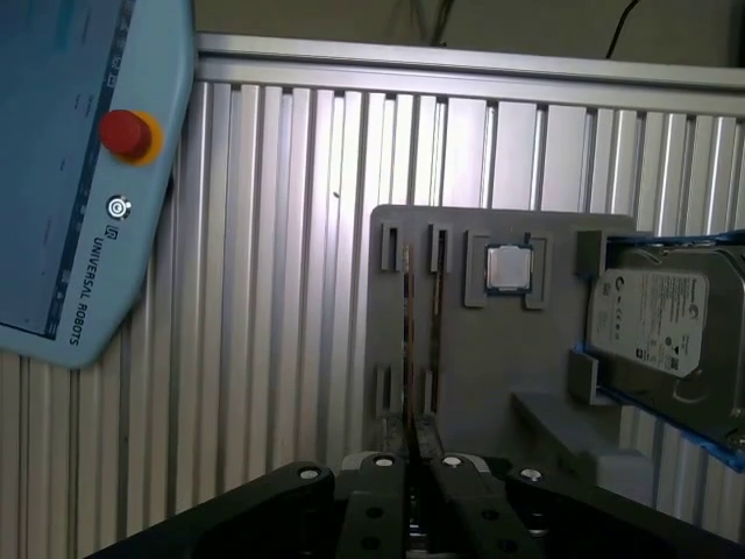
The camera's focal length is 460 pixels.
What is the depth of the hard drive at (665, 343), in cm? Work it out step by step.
Actual size: about 10.2 cm
Endpoints: (665, 243), (665, 418)
Size in pixels = 418 - 243 = 175 px
Distance = focal length * actual size / size in pixels = 460 * 10.2 / 175 = 26.8 cm
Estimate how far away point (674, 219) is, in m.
0.360
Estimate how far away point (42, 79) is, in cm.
31.7
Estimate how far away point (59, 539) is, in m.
0.371
